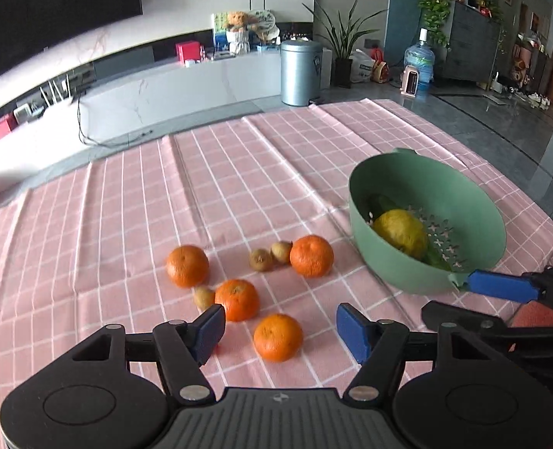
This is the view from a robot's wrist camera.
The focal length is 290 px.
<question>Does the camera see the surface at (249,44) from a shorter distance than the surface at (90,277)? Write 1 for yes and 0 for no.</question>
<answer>0</answer>
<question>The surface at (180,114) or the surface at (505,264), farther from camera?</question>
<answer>the surface at (180,114)</answer>
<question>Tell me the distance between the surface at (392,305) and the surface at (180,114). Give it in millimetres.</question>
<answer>1645 millimetres</answer>
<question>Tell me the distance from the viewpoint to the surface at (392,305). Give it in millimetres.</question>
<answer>277 millimetres</answer>
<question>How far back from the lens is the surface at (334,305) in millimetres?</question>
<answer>283 millimetres</answer>
